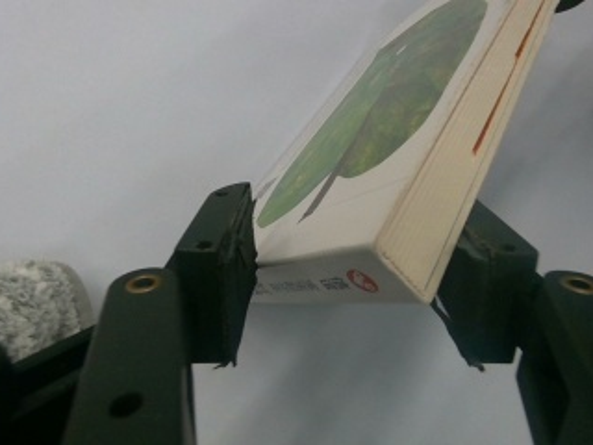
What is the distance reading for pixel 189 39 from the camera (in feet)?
0.859

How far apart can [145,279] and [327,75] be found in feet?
0.671

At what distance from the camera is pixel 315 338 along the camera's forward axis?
0.174 meters

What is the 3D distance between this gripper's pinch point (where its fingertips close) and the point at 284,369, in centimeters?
8.0

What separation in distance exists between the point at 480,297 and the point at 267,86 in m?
0.200

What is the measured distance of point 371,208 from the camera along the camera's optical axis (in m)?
0.083

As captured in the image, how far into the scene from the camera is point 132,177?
21.1cm

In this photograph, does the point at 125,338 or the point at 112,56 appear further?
the point at 112,56

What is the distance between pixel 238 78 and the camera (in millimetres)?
246

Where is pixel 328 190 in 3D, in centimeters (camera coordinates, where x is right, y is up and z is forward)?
(0.9, 0.9, 11.4)

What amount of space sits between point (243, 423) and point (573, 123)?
246mm

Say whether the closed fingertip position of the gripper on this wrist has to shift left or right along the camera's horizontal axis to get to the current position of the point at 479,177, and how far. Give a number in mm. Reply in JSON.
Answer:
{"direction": "right", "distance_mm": 25}

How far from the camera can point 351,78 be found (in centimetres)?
23.4

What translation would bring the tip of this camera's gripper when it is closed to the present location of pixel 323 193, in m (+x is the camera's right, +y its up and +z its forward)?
(-0.007, 0.016, 0.001)

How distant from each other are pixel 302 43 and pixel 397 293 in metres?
0.226

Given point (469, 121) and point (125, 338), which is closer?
point (125, 338)

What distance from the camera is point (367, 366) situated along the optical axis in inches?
6.65

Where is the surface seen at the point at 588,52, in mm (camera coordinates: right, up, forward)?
(200, 116, 265)

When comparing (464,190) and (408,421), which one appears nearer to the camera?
(464,190)

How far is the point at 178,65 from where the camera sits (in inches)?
9.85

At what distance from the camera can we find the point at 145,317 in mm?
68

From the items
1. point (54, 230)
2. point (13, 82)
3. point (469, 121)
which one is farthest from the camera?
point (13, 82)

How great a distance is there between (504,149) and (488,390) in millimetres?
133

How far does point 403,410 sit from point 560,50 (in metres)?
0.260

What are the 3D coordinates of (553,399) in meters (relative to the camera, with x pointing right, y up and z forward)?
(0.043, -0.030, 0.066)

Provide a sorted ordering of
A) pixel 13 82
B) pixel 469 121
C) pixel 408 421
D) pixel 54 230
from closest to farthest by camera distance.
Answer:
1. pixel 469 121
2. pixel 408 421
3. pixel 54 230
4. pixel 13 82

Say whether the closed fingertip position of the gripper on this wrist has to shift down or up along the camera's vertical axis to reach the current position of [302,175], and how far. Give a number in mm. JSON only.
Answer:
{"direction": "up", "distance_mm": 26}
